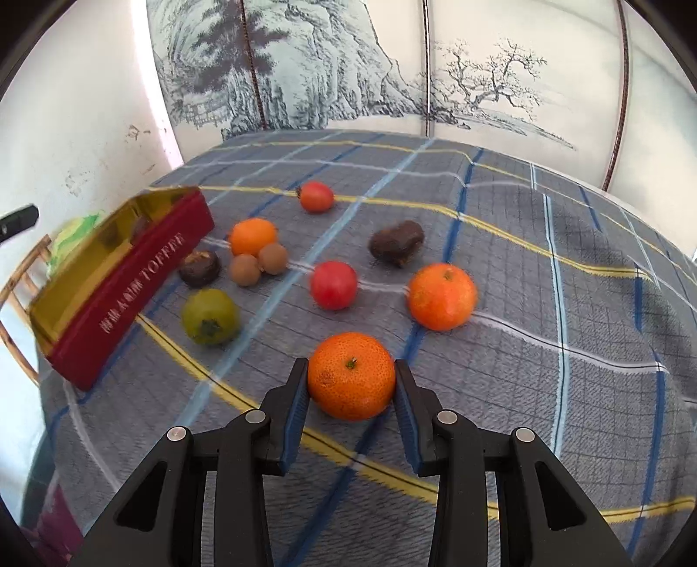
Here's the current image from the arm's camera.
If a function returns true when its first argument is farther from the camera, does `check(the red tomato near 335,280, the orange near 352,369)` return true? Yes
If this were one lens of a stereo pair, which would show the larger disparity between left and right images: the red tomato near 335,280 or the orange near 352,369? The orange
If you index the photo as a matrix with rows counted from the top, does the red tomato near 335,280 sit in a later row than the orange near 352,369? No
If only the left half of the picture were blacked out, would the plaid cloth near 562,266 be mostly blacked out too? No
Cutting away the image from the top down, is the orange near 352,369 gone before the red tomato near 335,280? No
